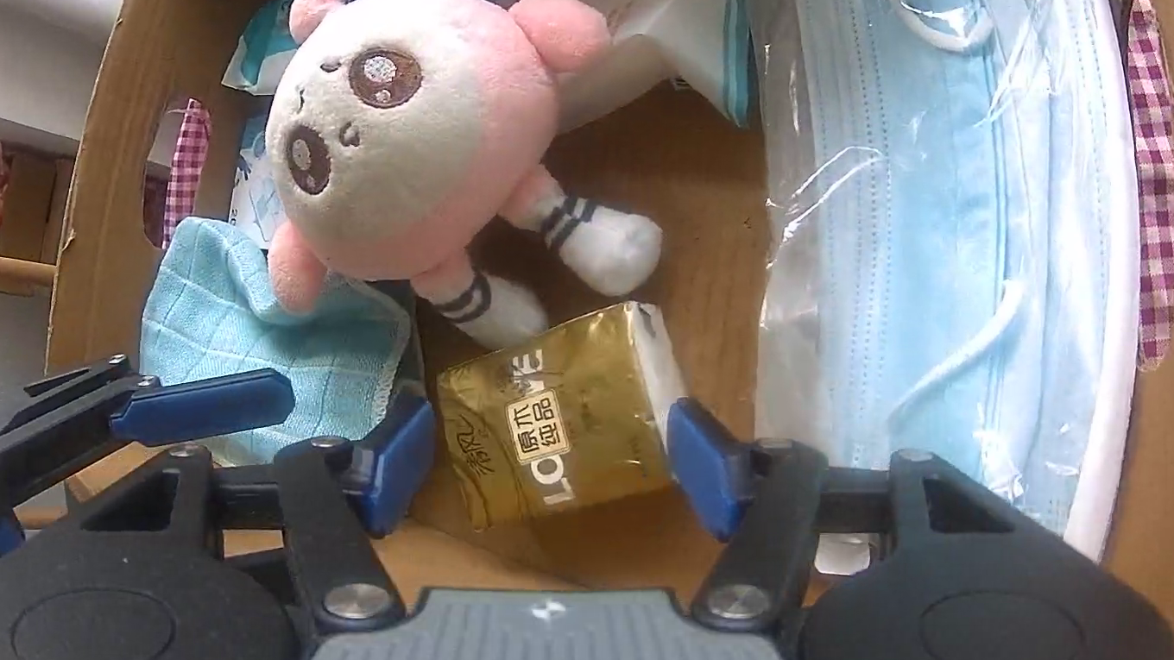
> With col = int(2 * x / width), which index would the pink plush doll at x=400, y=149 get, column 1 or column 0?
column 0
> Is the cardboard box at x=108, y=97 less or more of a hazard to an arm working on the left side of the view than to one on the right?
more
> To tow the pink plush doll at x=400, y=149 toward the nearer side edge of the picture, do you pull it right?
no
> If the image is revealed gradually from the bottom up, which of the gold tissue pack at x=558, y=424 or the pink plush doll at x=400, y=149 appears last?
the pink plush doll
